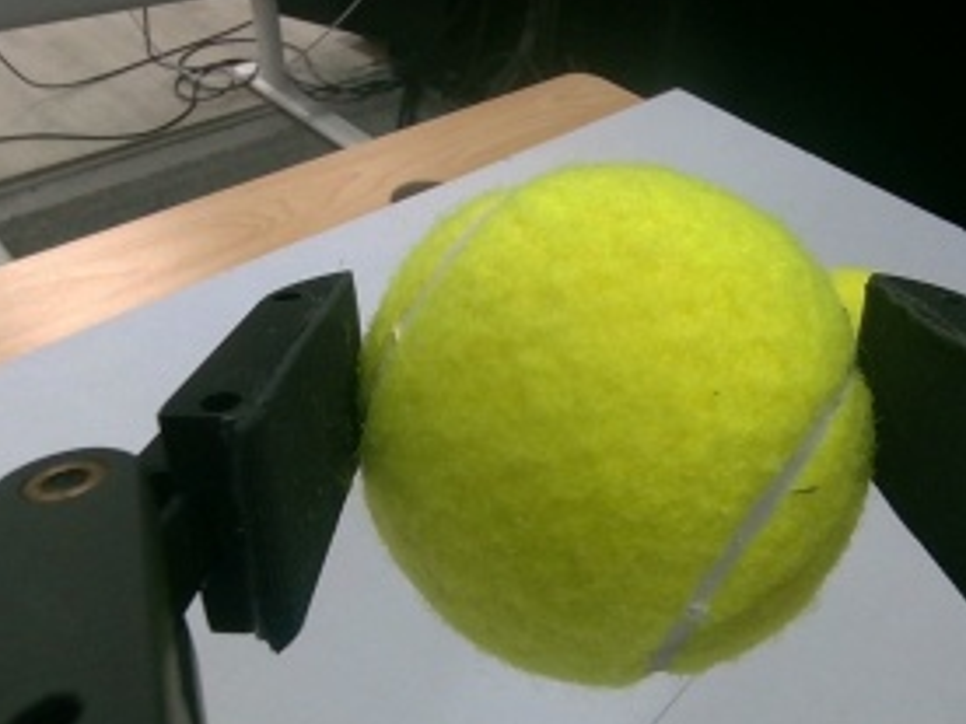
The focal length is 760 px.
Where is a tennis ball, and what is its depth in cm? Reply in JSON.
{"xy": [614, 393], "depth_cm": 8.6}
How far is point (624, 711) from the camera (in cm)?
25.4
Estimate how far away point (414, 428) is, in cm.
9.5
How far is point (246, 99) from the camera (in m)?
1.947
